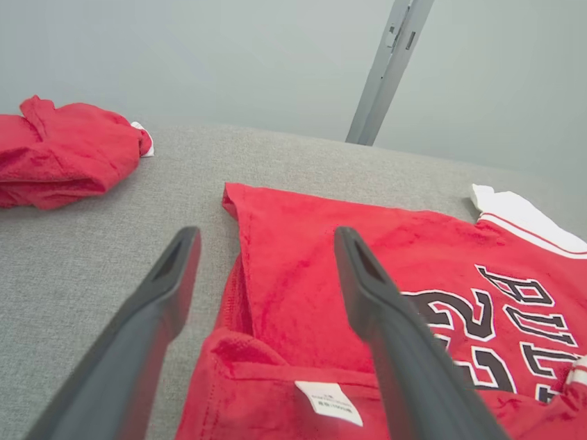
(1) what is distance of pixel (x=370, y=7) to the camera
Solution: roughly 69 cm
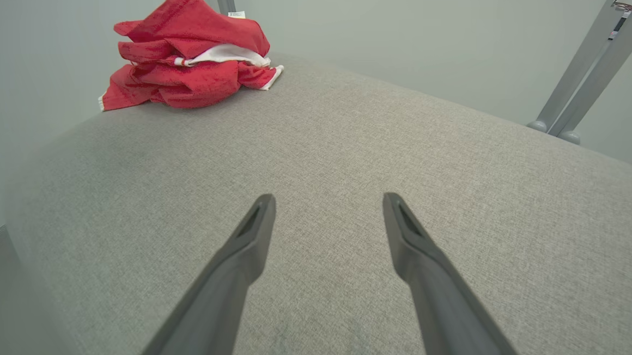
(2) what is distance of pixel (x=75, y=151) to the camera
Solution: roughly 35 cm
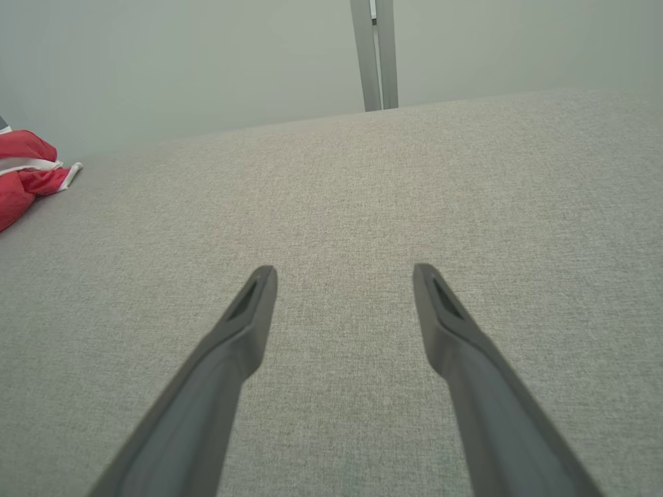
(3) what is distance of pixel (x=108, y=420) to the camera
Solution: roughly 22 cm
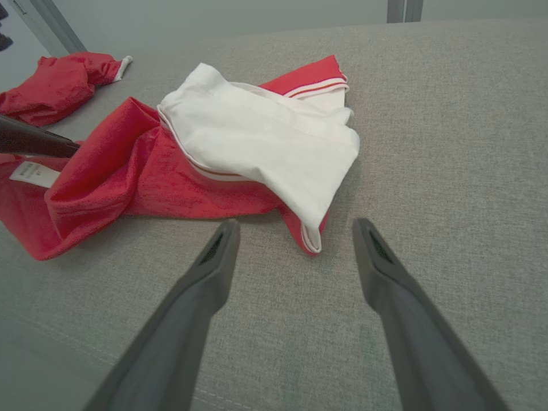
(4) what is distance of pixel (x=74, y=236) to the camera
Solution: roughly 23 cm
